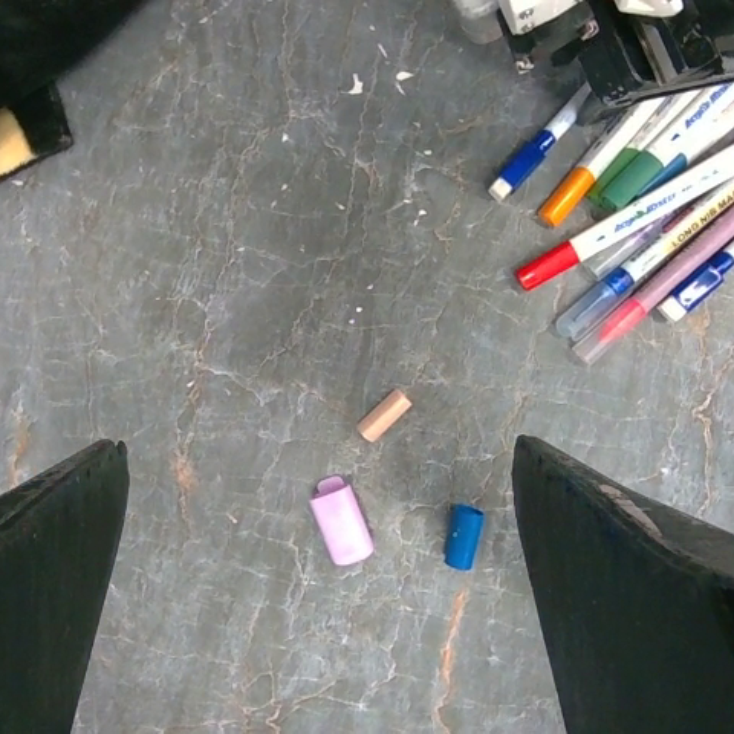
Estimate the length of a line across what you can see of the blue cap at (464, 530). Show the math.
Real size ≈ 3.4 cm
Edges: (457, 569), (469, 506)
Size in pixels = sqrt((469 - 457)^2 + (569 - 506)^2) = 64 px
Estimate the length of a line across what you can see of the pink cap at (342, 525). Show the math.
Real size ≈ 4.8 cm
Edges: (323, 478), (357, 562)
Size in pixels = sqrt((357 - 323)^2 + (562 - 478)^2) = 91 px
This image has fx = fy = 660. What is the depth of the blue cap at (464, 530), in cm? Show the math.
Distance from the camera = focal length * real size / size in pixels = 660 * 3.4 / 64 = 35.1 cm
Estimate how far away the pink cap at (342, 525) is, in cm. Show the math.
Distance from the camera = focal length * real size / size in pixels = 660 * 4.8 / 91 = 34.8 cm
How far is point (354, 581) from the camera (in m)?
0.365
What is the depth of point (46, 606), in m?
0.105
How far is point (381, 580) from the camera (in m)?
0.363
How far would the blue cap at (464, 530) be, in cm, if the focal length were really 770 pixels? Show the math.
Distance from the camera = focal length * real size / size in pixels = 770 * 3.4 / 64 = 40.9 cm
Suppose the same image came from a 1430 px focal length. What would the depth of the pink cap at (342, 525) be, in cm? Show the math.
Distance from the camera = focal length * real size / size in pixels = 1430 * 4.8 / 91 = 75.4 cm
